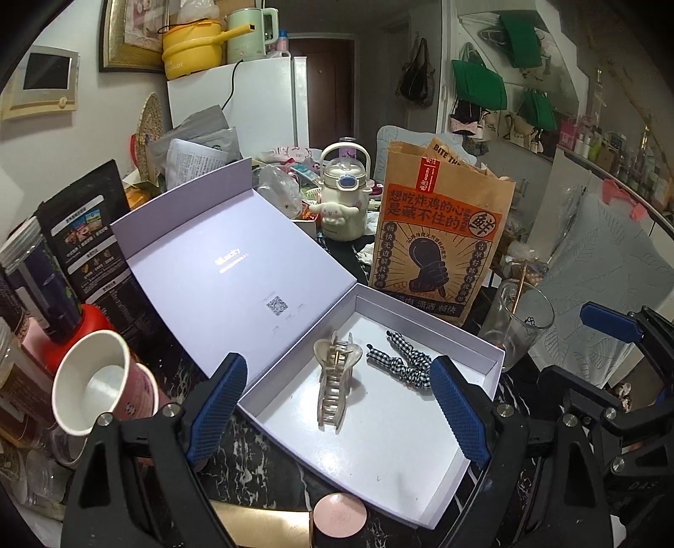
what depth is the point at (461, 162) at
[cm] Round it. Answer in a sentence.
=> The point at (461, 162) sits 24cm from the camera.
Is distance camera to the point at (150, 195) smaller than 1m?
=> Yes.
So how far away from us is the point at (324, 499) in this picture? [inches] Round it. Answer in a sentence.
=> The point at (324, 499) sits 7in from the camera.
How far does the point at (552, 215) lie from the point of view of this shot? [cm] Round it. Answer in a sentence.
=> The depth of the point at (552, 215) is 114cm.
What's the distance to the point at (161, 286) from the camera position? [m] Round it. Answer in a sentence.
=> The estimated depth of the point at (161, 286) from the camera is 0.25m.
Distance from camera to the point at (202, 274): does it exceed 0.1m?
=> Yes.
